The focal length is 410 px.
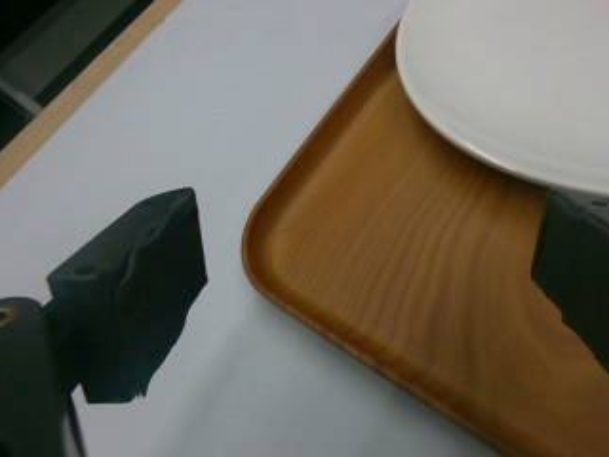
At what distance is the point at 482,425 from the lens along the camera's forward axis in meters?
0.118

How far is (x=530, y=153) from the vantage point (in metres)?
0.145

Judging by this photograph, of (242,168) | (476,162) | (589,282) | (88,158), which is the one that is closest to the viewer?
(589,282)

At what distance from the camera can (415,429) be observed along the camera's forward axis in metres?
0.130

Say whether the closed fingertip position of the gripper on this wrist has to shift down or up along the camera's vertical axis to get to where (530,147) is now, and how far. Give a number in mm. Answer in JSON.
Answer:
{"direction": "up", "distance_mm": 26}

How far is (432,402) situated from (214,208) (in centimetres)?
14.9

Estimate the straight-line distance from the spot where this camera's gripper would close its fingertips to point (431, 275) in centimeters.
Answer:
5.9

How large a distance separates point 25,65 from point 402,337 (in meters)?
1.724

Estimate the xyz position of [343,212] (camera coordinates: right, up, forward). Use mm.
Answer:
(18, 7, 183)

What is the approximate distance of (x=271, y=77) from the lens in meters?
0.272

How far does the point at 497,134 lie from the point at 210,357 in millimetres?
149

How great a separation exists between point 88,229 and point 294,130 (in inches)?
5.41

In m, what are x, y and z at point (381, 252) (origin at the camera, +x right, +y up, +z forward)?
(0.031, -0.010, 0.164)

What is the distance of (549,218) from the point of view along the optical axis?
8.7 centimetres

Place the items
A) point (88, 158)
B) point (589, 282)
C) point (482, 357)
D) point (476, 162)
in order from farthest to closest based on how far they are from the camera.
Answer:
point (88, 158)
point (476, 162)
point (482, 357)
point (589, 282)

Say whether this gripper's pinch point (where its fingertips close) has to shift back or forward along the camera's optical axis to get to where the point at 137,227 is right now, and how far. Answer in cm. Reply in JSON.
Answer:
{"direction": "back", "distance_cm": 2.5}

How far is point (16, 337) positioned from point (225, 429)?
0.110m

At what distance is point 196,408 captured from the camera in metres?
0.166

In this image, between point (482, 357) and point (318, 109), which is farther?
point (318, 109)

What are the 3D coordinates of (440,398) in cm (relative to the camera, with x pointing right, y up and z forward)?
(4.3, -5.4, 12.7)

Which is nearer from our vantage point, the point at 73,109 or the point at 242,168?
the point at 242,168

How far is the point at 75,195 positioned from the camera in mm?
285

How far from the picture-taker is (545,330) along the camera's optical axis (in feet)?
0.412

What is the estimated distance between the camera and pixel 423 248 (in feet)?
0.517

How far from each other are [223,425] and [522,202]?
141 mm

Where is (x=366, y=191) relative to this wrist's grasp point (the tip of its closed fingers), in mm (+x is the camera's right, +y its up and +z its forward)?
(14, 12, 77)

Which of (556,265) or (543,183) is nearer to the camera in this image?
(556,265)
